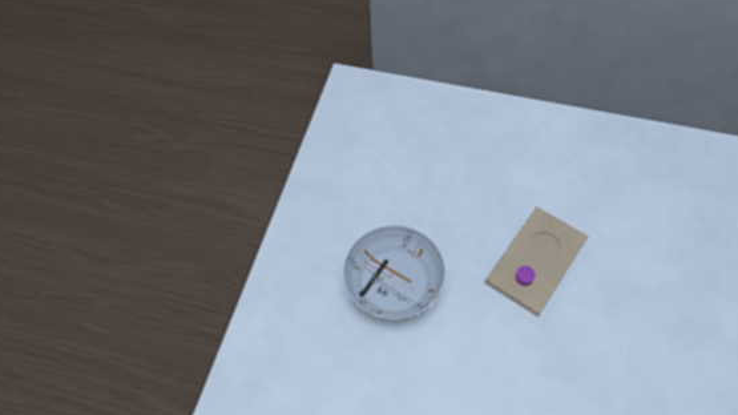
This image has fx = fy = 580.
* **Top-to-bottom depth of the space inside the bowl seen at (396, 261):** 3 centimetres
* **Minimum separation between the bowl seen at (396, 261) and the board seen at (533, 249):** 5 centimetres
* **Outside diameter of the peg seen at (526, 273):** 2 centimetres
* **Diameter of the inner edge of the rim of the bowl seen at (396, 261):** 12 centimetres
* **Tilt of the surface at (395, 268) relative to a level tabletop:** 0°
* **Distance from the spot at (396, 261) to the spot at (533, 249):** 17 centimetres
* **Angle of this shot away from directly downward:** 31°
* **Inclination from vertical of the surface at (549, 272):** 90°
